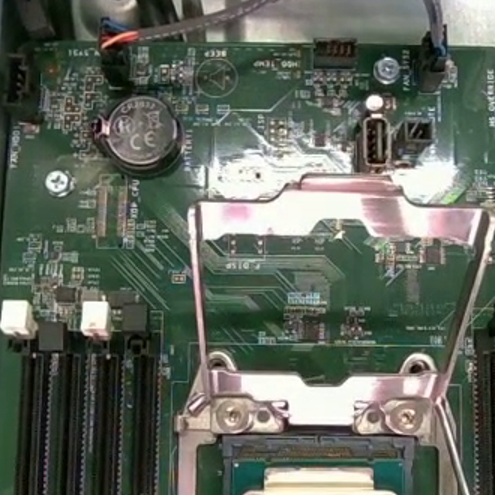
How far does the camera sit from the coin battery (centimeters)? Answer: 16.6 centimetres.
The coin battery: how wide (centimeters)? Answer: 2.3 centimetres.
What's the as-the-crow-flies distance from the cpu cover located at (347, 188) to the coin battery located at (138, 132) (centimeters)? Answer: 7.6 centimetres.
